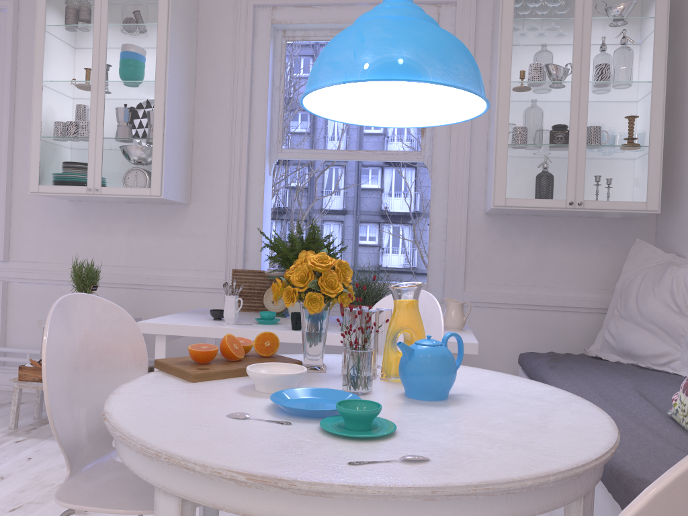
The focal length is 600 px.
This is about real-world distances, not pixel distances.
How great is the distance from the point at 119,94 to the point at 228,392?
253cm

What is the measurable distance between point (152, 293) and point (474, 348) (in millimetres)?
2169

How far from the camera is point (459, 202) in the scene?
3482 millimetres

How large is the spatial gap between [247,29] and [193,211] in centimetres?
117

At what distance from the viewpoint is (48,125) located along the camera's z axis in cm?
342

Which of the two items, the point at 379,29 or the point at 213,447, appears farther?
the point at 379,29

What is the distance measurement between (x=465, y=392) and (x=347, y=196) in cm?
557

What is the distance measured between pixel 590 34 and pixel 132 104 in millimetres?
2477

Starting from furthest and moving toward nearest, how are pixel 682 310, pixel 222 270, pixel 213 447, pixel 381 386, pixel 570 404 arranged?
pixel 222 270 → pixel 682 310 → pixel 381 386 → pixel 570 404 → pixel 213 447

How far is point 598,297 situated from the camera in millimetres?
3368

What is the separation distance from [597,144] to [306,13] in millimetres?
1886

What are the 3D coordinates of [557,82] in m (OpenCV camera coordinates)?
(1.09, -0.89, 3.03)

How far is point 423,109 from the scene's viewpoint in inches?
79.9

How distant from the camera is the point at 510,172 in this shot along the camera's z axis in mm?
3064

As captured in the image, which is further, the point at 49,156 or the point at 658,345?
the point at 49,156

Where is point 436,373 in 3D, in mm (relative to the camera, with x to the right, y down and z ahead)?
(213, 267, 1372)

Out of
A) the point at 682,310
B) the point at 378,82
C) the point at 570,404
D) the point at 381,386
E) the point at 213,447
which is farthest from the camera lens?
the point at 682,310

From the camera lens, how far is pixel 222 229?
3690mm

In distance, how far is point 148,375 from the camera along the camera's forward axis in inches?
60.4

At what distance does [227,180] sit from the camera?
3.69 metres

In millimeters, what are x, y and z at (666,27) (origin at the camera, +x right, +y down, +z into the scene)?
(1602, -1142, 2956)

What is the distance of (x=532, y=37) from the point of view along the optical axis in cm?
305

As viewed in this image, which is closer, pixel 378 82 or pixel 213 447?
pixel 213 447
